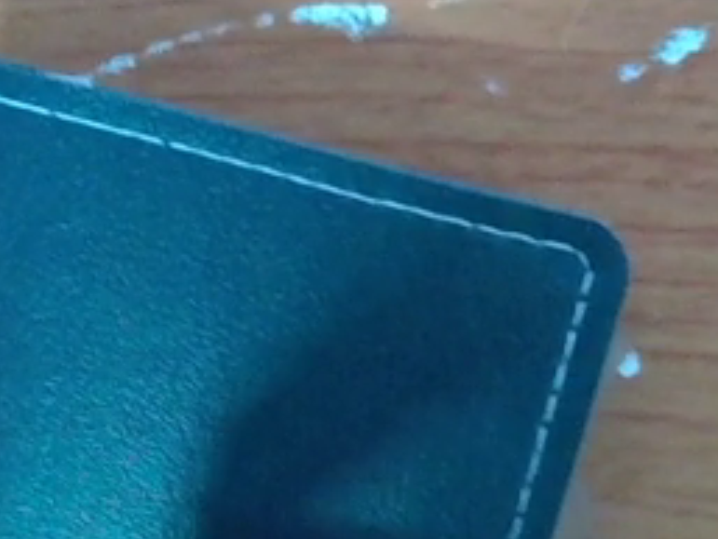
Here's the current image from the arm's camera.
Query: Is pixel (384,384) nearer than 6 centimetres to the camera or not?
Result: no
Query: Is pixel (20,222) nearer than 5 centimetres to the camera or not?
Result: no
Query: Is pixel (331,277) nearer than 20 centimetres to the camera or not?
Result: yes
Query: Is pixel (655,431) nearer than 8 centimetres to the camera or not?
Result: no
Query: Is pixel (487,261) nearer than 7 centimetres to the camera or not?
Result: no
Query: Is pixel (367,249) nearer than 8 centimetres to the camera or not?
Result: no
